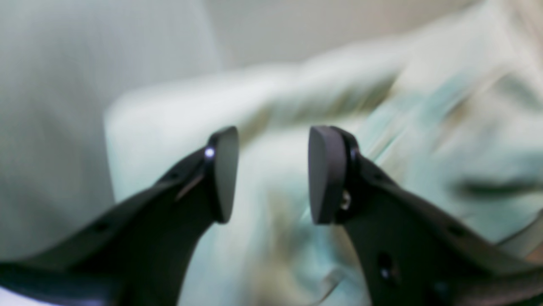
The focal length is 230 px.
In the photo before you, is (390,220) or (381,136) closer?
(390,220)

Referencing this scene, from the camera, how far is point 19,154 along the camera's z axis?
0.544 ft

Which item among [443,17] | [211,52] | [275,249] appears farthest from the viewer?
[443,17]

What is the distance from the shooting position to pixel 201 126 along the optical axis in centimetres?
17.9

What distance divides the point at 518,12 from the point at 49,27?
491mm

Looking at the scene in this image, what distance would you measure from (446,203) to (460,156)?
0.046 meters

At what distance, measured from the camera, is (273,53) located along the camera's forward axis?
0.695 feet

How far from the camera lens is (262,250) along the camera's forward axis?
171mm

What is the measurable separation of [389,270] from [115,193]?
17.8 centimetres

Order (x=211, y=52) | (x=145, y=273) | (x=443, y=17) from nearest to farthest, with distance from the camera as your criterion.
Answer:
(x=145, y=273) → (x=211, y=52) → (x=443, y=17)

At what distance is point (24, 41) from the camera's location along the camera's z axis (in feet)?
0.621

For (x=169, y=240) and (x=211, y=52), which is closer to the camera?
(x=169, y=240)

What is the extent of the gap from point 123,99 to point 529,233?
0.362m

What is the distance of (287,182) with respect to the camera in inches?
7.23

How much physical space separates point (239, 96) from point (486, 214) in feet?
0.774

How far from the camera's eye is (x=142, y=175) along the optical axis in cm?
16.7

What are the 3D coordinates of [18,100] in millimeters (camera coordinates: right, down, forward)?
(-202, -43, 176)

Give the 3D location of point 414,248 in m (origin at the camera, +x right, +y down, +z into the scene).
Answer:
(0.037, 0.025, 0.062)

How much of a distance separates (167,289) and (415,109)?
0.763 ft

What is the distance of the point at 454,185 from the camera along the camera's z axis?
0.201 metres

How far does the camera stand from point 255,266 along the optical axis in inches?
6.61

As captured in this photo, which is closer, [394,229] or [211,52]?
[394,229]

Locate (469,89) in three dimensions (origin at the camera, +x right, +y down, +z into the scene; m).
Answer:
(0.193, -0.066, 0.227)
